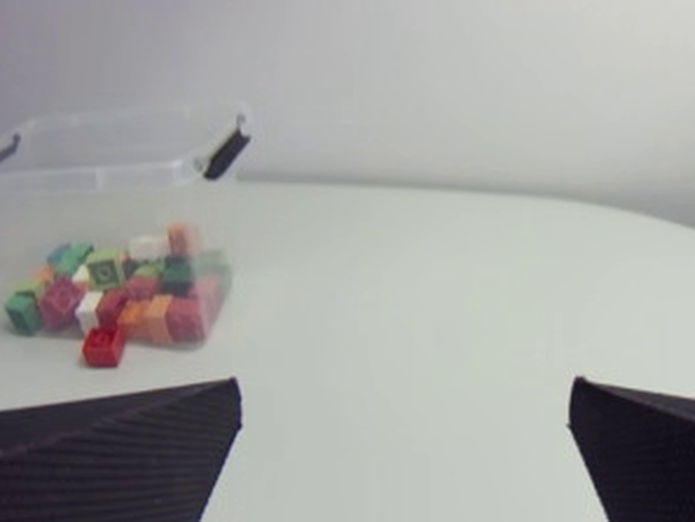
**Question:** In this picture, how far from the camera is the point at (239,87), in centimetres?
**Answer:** Its depth is about 73.6 cm.

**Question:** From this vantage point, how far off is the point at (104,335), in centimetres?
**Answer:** Close to 44.7 cm.

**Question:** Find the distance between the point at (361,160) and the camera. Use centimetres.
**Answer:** Looks like 76.2 cm.

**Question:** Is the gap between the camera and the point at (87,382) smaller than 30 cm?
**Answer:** No

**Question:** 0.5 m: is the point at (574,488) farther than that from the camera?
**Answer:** No

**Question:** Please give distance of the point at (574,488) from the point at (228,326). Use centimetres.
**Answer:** It comes to 33.0 cm.

